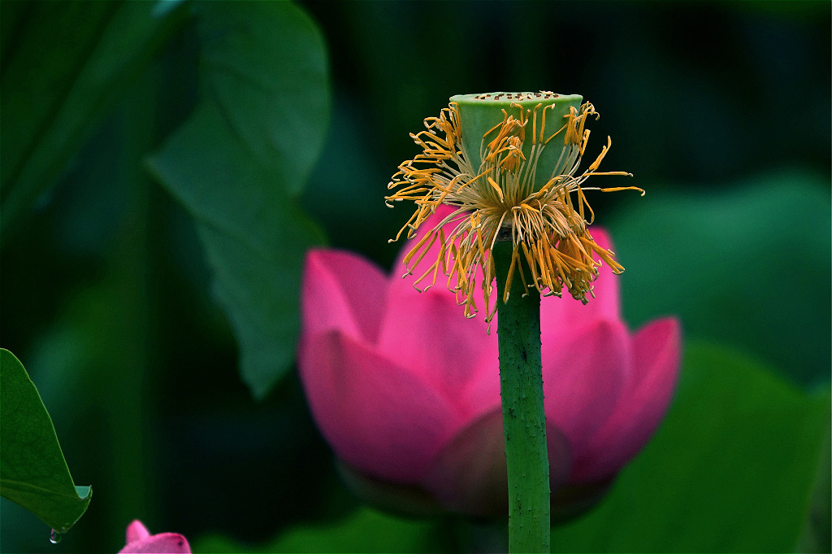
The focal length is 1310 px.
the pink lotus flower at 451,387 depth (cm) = 58
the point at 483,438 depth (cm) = 55
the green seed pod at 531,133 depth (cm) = 40
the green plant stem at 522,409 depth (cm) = 38
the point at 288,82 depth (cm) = 66
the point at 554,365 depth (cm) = 56
